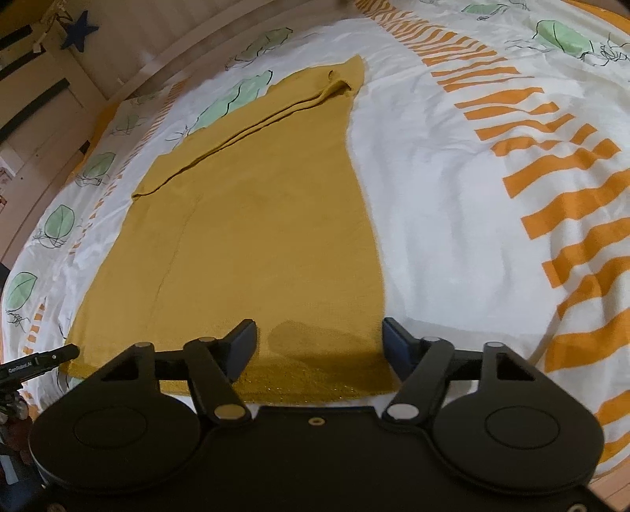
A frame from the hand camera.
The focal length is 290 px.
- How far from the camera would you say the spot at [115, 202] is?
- Roughly 54.2cm.
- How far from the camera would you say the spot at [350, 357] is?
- Roughly 13.7cm.
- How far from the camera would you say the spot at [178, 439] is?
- Roughly 4.5cm.
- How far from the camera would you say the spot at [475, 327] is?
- Roughly 12.3cm.
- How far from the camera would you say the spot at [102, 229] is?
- Roughly 47.4cm.
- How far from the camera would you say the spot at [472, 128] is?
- Roughly 19.1cm.
